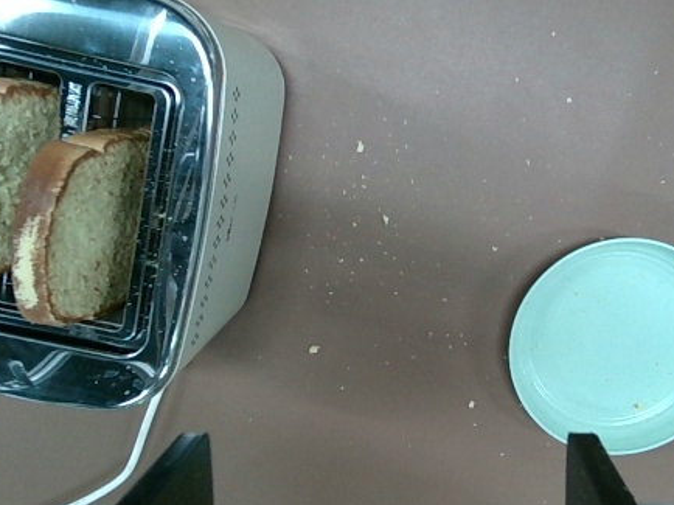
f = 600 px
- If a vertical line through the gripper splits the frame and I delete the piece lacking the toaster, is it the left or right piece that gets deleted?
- Right
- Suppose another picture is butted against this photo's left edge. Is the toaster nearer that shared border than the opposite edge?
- Yes
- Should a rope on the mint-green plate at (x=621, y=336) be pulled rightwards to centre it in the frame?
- No
